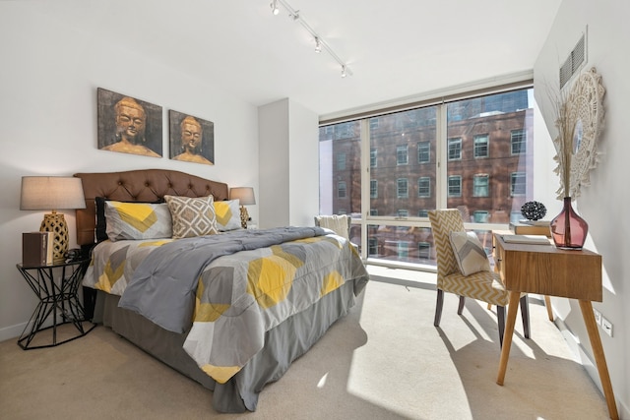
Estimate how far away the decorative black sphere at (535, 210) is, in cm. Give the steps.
Endpoints: (520, 210), (547, 210)
True size ≈ 23.4 cm
Size in pixels = 547 - 520 = 27 px
Focal length ≈ 280 px
Distance = focal length · true size / size in pixels = 280 · 23.4 / 27 = 242.7 cm
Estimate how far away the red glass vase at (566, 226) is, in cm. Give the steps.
Endpoints: (569, 196), (569, 249)
True size ≈ 27.9 cm
Size in pixels = 249 - 196 = 53 px
Distance = focal length · true size / size in pixels = 280 · 27.9 / 53 = 147.4 cm
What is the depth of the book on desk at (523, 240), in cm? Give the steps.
Endpoints: (501, 238), (549, 240)
True size ≈ 27.7 cm
Size in pixels = √((549 - 501)² + (240 - 238)²) = 48 px
Distance = focal length · true size / size in pixels = 280 · 27.7 / 48 = 161.6 cm
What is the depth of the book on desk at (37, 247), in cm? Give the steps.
Endpoints: (37, 231), (37, 266)
True size ≈ 23.9 cm
Size in pixels = 266 - 231 = 35 px
Distance = focal length · true size / size in pixels = 280 · 23.9 / 35 = 191.2 cm
